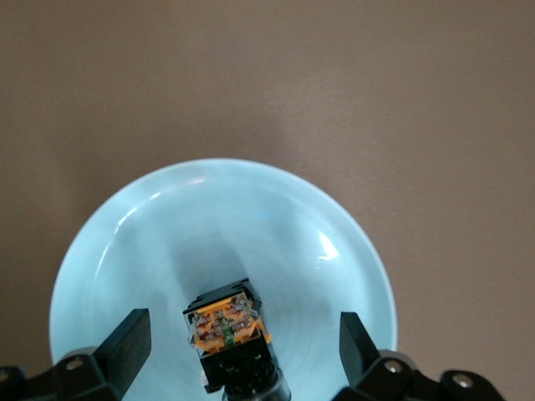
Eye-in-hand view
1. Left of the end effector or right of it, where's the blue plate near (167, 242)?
left
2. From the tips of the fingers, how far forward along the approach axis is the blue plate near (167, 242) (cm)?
2.4 cm
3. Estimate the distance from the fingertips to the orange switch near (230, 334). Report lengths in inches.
0.5 in
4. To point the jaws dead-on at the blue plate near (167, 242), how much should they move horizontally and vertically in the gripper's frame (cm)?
left 4.7 cm / up 3.4 cm
